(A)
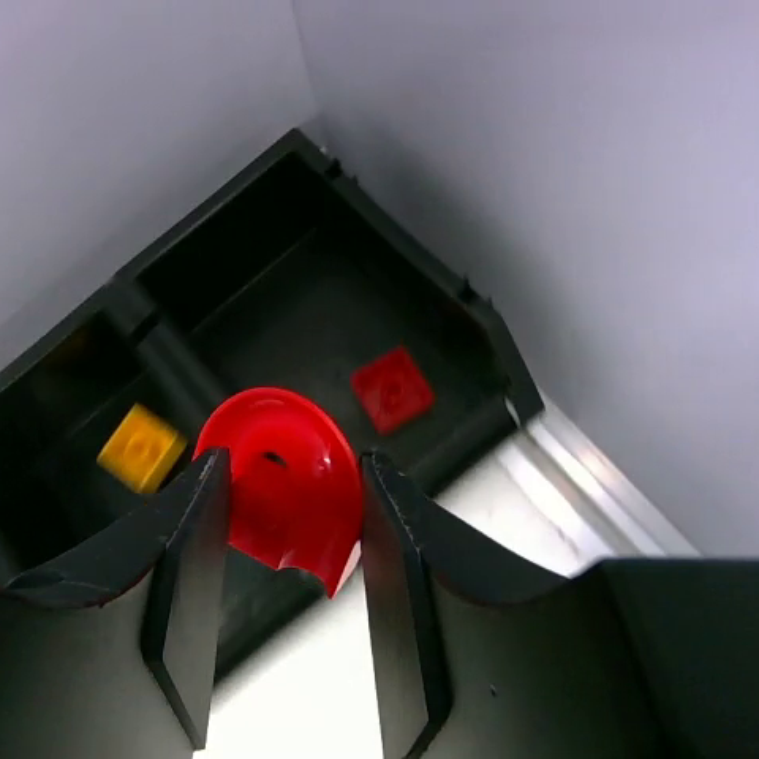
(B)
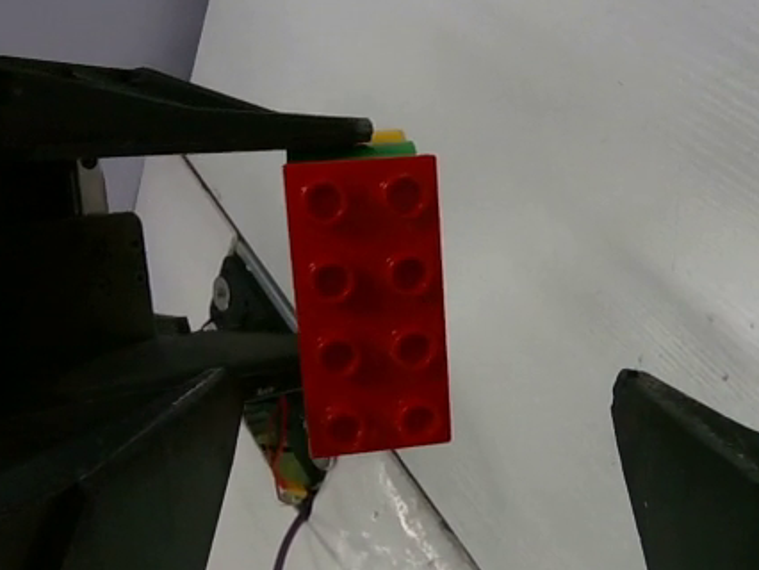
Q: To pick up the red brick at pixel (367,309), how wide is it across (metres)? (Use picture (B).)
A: Approx. 0.03 meters.
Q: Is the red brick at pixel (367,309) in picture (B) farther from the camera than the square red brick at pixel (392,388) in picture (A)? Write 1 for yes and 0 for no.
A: 0
